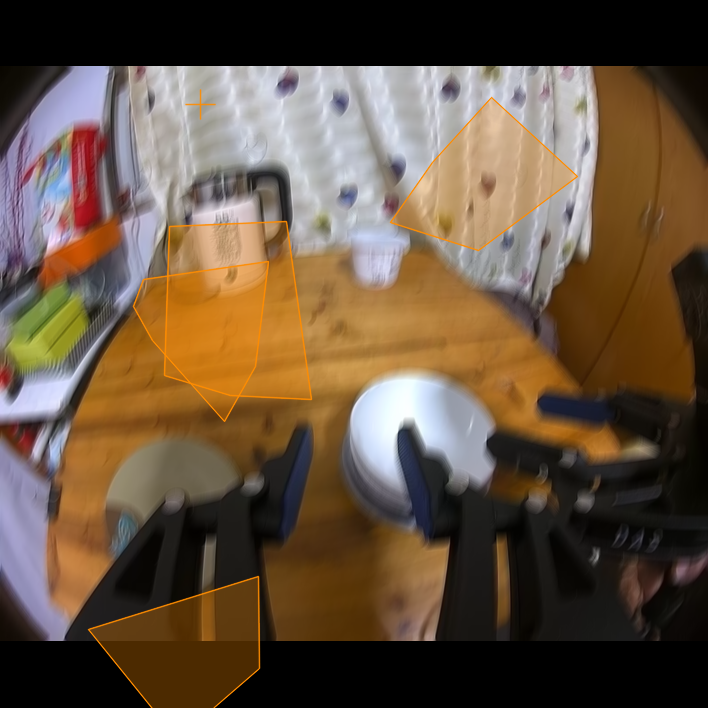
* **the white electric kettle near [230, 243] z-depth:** 432 millimetres
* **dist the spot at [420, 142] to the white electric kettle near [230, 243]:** 489 millimetres
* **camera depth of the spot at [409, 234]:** 714 millimetres
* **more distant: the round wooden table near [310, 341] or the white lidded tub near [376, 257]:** the white lidded tub
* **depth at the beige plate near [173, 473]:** 198 millimetres
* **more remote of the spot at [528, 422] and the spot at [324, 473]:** the spot at [528, 422]
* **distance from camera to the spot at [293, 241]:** 629 millimetres
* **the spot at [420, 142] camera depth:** 468 millimetres
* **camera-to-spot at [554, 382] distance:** 320 millimetres
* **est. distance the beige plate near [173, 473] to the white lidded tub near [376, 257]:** 442 millimetres
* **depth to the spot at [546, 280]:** 793 millimetres
